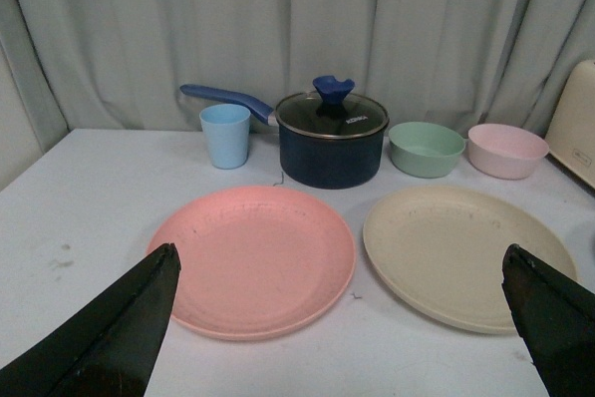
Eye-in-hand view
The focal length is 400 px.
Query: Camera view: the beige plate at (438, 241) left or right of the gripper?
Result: right
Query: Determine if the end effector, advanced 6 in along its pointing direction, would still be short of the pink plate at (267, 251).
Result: yep
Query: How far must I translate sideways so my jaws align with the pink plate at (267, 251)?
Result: 4.2 cm left
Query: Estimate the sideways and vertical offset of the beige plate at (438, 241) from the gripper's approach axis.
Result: 16.2 cm right, 25.2 cm down
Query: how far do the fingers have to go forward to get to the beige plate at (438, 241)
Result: 29.0 cm
